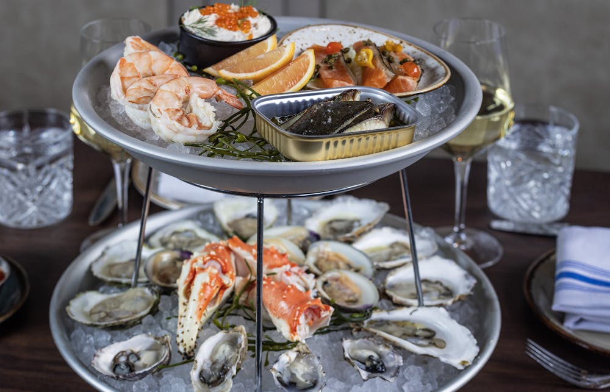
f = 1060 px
What would a ruler say the top tier platter near 273,172 is, lengthwise? Measure in inches. No need to be exact. Approximately 10 in.
Which one is physically bigger: the cured salmon plate near 371,70, or the gold tin of fish near 332,141? The cured salmon plate, in real size.
Work out how long the wine glass near 485,124 is. Measure in inches. No need to be exact. About 8 in, I think.
In this picture, how far from the camera is the gold tin of fish near 332,141? Measure in inches. No need to be exact. Somewhere near 26 in.
From where this photo was taken, how far away is the white ceramic plate near 359,33? Measure in inches. No need to be exact. That's 35 in.
